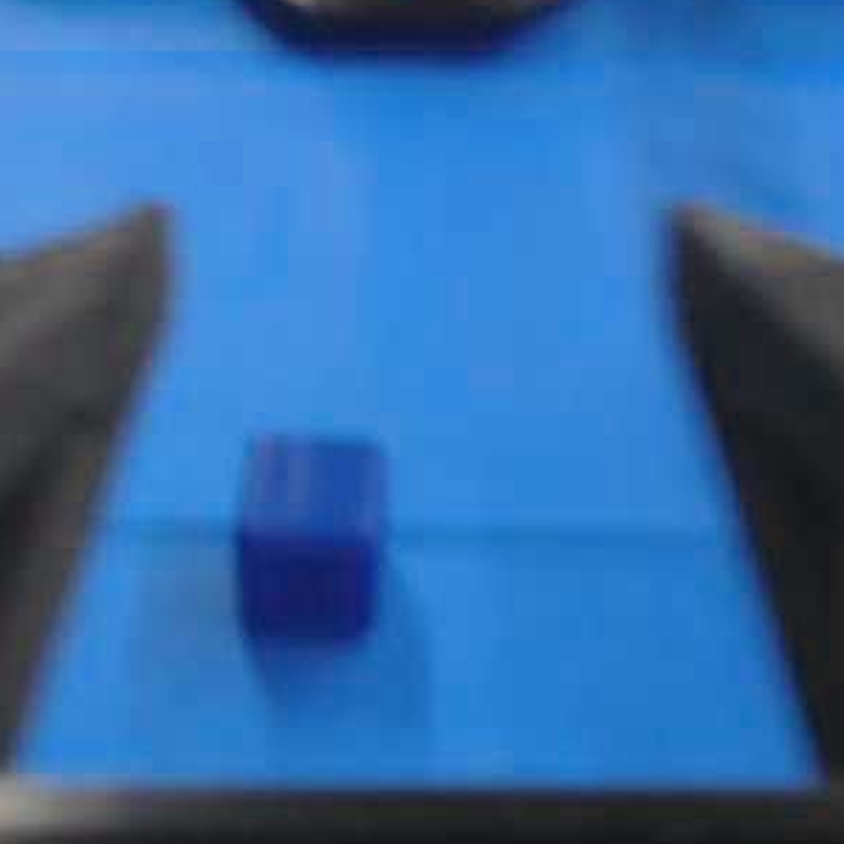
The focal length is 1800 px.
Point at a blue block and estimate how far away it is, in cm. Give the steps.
Location: (311, 534)
Opposite edges: (310, 438), (310, 644)
Span in the image = 644 - 438 = 206 px
Real span: about 5.6 cm
Distance from the camera = focal length * real span / span in the image = 1800 * 5.6 / 206 = 48.9 cm
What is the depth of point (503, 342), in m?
0.606
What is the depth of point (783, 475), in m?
0.117
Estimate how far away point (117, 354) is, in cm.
13.4
